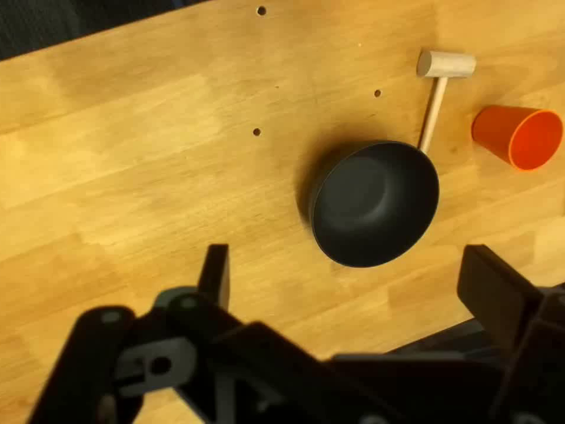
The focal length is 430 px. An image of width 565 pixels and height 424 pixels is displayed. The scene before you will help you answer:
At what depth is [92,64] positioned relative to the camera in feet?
1.462

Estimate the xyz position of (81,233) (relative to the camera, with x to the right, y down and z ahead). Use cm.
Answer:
(-24.5, 2.6, 51.7)

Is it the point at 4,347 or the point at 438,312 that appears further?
the point at 438,312

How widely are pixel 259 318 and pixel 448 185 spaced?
34.1 centimetres

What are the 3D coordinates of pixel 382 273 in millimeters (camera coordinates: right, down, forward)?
(155, 96, 676)

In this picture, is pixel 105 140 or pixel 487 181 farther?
pixel 487 181

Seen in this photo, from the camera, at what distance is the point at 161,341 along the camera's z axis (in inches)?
4.29

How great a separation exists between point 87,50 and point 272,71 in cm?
19.8

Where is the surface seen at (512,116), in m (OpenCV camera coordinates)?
(0.287, -0.119, 0.553)

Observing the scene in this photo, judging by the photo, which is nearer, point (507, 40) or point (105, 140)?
point (105, 140)

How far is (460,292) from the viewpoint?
0.536 feet

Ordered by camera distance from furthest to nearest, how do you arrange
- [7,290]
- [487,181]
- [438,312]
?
[438,312] → [487,181] → [7,290]

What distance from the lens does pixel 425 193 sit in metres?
0.572

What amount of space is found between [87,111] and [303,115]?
248mm

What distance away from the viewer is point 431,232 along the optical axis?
670 mm

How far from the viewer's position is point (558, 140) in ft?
1.872

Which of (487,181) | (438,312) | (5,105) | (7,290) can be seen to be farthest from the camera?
(438,312)

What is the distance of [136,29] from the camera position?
1.458ft

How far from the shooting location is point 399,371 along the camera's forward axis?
0.093 metres

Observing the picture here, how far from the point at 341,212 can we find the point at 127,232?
0.284 metres

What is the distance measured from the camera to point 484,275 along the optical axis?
146 mm

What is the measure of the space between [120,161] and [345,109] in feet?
0.916
